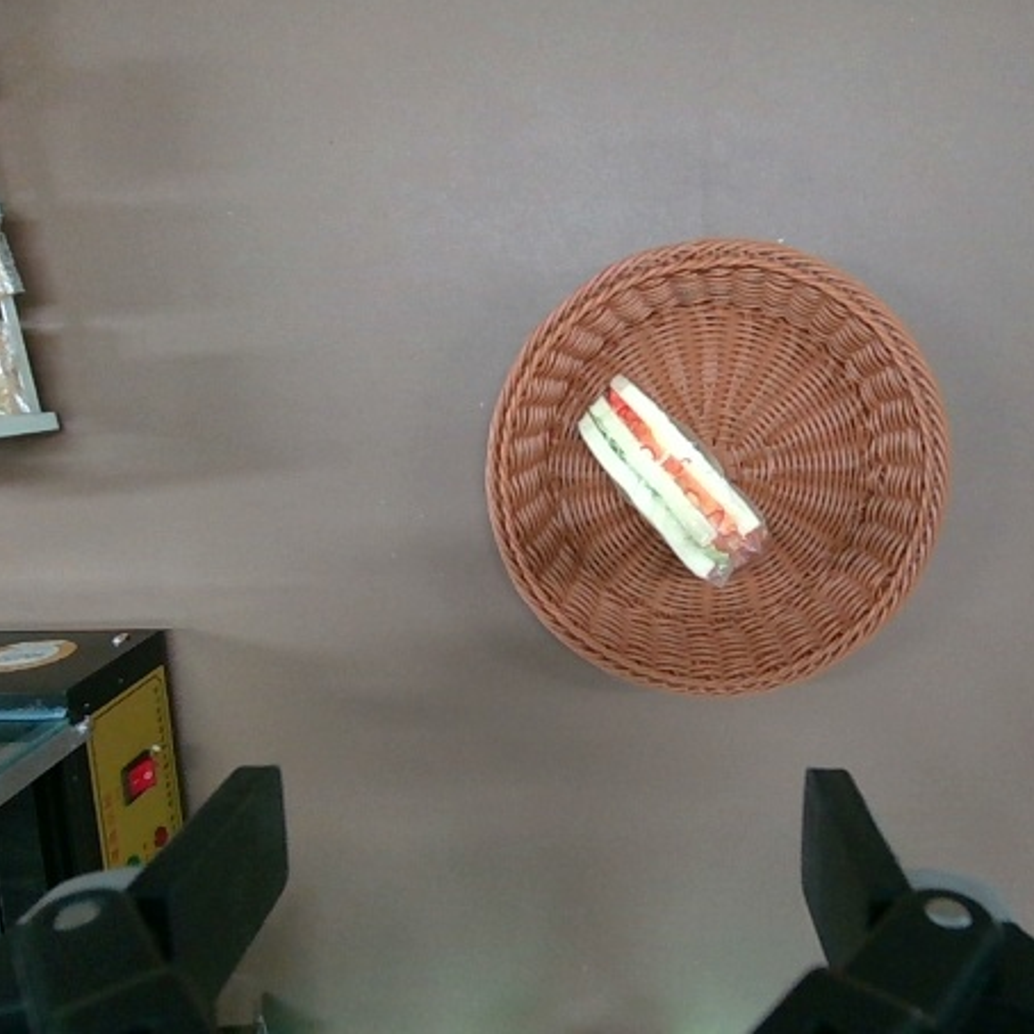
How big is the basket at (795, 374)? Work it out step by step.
Physical size ≈ 28.9 cm
Edges: (488, 466), (946, 466)
Apparent size = 946 − 488 = 458 px
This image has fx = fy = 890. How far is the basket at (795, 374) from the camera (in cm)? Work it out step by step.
Distance from the camera = focal length × physical size / apparent size = 890 × 28.9 / 458 = 56.2 cm
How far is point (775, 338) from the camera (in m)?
0.58
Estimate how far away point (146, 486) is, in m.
0.62
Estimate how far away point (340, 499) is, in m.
0.62
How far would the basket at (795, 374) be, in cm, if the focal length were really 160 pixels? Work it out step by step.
Distance from the camera = focal length × physical size / apparent size = 160 × 28.9 / 458 = 10.1 cm
